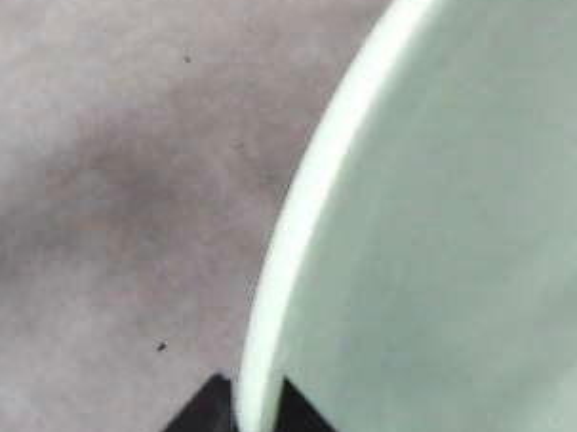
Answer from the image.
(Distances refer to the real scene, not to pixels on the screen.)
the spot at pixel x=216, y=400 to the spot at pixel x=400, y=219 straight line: 42 millimetres
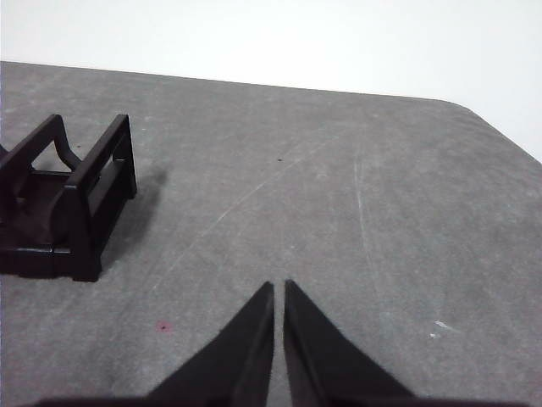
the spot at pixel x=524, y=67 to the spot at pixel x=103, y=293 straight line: 777 millimetres
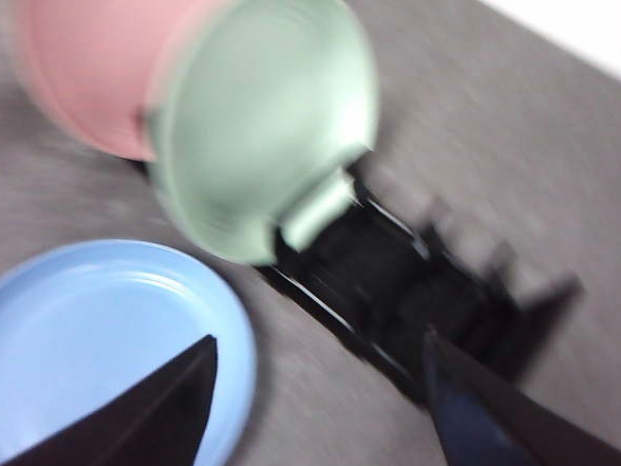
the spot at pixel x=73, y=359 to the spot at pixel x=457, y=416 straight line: 314 millimetres
